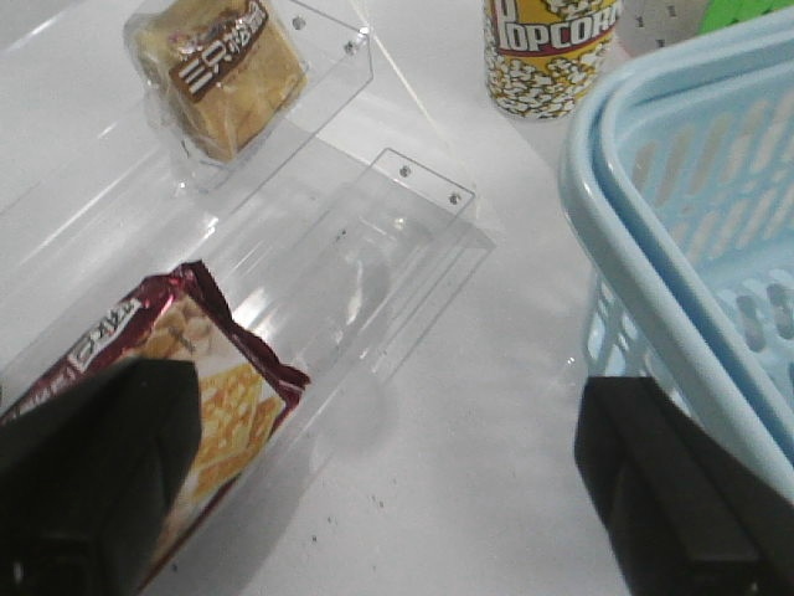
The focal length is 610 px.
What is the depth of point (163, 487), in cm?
8.9
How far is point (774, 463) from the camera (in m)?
0.17
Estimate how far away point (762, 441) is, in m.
0.17
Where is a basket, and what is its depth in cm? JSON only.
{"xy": [676, 170], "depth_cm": 29.4}
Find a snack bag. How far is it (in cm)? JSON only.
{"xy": [218, 62], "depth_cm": 29.9}
